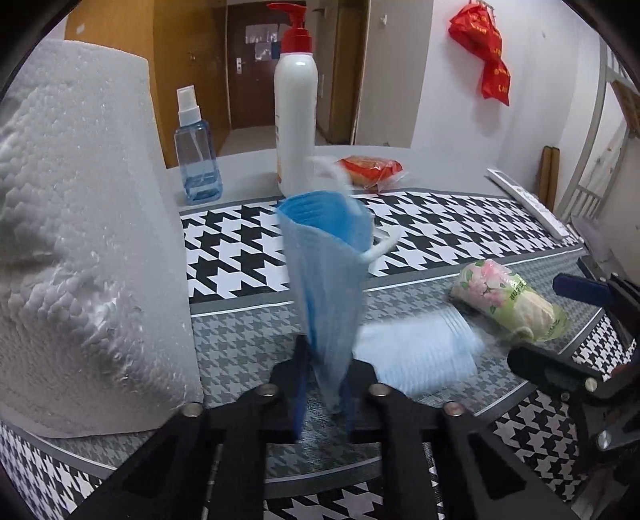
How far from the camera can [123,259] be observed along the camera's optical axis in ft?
0.203

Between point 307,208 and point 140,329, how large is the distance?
68mm

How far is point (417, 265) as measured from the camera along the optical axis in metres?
0.186

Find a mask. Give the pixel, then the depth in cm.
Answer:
(324,288), 6.9 cm

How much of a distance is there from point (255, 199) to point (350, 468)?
24.2cm

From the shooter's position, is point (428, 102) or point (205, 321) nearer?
point (205, 321)

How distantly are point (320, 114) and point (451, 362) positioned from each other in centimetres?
324.9

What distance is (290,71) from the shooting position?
5.69 inches

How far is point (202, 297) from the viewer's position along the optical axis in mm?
155

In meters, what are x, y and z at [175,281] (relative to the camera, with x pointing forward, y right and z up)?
(0.125, -0.084, -0.002)

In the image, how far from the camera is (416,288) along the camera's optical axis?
169 millimetres

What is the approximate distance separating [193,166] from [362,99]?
184.8 centimetres

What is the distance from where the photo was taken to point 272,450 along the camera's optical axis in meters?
0.097

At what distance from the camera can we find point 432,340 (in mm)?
135

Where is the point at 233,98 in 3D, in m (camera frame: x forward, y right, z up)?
(2.580, -1.235, 2.502)

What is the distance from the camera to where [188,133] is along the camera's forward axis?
0.180 metres

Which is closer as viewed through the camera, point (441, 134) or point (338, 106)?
point (441, 134)

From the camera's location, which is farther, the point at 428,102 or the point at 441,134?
the point at 441,134
